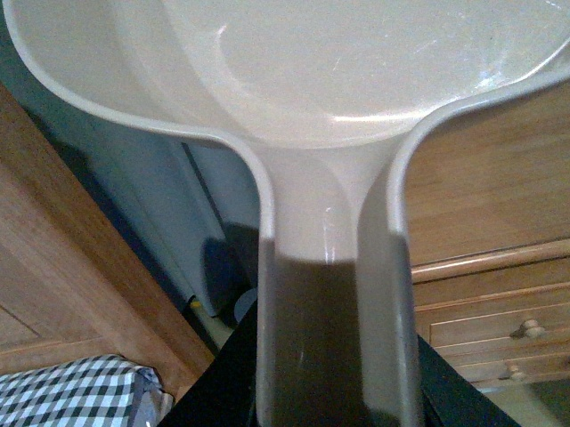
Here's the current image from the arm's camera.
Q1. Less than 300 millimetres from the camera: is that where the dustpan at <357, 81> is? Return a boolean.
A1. true

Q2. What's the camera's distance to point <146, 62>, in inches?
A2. 6 inches

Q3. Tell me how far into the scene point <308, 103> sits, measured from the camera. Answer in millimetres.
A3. 153 millimetres

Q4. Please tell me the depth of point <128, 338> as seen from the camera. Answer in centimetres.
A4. 42 centimetres

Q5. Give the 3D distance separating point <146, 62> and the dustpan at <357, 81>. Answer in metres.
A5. 0.10 metres

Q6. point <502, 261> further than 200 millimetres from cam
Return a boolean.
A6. true

